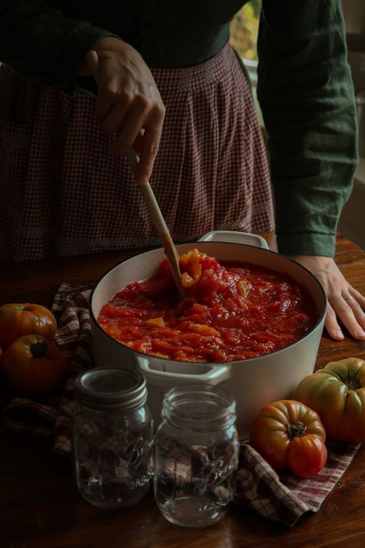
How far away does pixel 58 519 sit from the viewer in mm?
942

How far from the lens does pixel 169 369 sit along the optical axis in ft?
3.26

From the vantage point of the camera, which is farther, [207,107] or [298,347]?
[207,107]

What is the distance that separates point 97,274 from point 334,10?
0.85m

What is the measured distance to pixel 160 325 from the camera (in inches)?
47.6

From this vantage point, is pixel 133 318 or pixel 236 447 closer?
pixel 236 447

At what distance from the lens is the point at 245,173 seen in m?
1.96

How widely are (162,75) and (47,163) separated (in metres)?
0.37

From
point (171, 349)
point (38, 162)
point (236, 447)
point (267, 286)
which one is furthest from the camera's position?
point (38, 162)

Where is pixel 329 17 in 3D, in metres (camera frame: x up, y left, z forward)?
(0.61, -0.35, 1.67)

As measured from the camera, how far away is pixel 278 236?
1689mm

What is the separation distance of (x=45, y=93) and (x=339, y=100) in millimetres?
733

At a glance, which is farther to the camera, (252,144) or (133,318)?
(252,144)

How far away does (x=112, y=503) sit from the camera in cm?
96

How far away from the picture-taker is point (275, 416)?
3.41 feet

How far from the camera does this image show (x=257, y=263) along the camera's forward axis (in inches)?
56.7

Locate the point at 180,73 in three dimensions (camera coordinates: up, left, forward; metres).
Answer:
(0.50, 0.00, 1.76)

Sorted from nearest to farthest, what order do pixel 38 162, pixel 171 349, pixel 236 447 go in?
pixel 236 447
pixel 171 349
pixel 38 162

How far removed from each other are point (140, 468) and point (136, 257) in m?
0.50

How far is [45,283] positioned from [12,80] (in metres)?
0.58

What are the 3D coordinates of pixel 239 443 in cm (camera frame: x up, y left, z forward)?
(-26, -9, 108)

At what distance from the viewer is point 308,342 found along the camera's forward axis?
1.08 metres

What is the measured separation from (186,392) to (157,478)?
122mm
